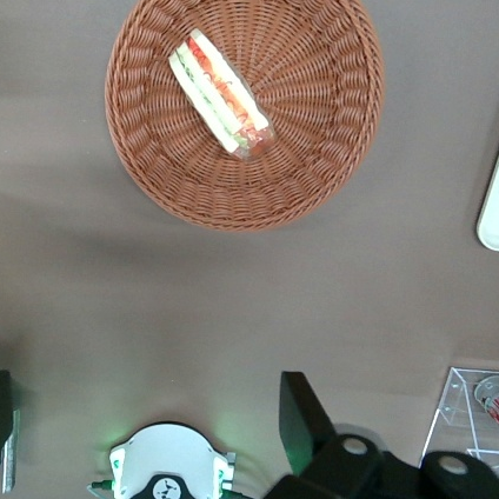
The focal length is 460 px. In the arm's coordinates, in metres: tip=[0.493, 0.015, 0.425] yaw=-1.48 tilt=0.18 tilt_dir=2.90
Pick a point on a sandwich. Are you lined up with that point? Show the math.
Sandwich: pixel (221, 94)
Going straight down, the gripper lands at: (190, 163)
Offset right in the image ≈ 0.035 m
Offset up in the image ≈ 0.083 m
Image right, in the arm's axes = (cos(yaw), sin(yaw)) = (cos(-1.48), sin(-1.48)) = (0.091, -0.996)
Image up, in the arm's axes = (-sin(yaw), cos(yaw)) = (0.996, 0.091)
Move = offset right × image right + offset up × image up = 0.035 × (0.091, -0.996) + 0.083 × (0.996, 0.091) = (0.086, -0.027) m
Target = tip + move = (0.493, 0.015) + (0.086, -0.027) = (0.579, -0.012) m
Length of the move = √(0.086² + (-0.027)²) = 0.090 m
Lined up (within 0.02 m)? 0.090 ≥ 0.02, so no
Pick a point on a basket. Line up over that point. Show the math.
Basket: pixel (315, 151)
Going straight down, the gripper lands at: (190, 163)
Offset right in the image ≈ 0.149 m
Offset up in the image ≈ 0.016 m
Image right, in the arm's axes = (cos(yaw), sin(yaw)) = (cos(-1.48), sin(-1.48)) = (0.091, -0.996)
Image up, in the arm's axes = (-sin(yaw), cos(yaw)) = (0.996, 0.091)
Move = offset right × image right + offset up × image up = 0.149 × (0.091, -0.996) + 0.016 × (0.996, 0.091) = (0.029, -0.147) m
Target = tip + move = (0.493, 0.015) + (0.029, -0.147) = (0.522, -0.132) m
Length of the move = √(0.029² + (-0.147)²) = 0.150 m
Lined up before moving (within 0.02 m)? 0.150 ≥ 0.02, so no
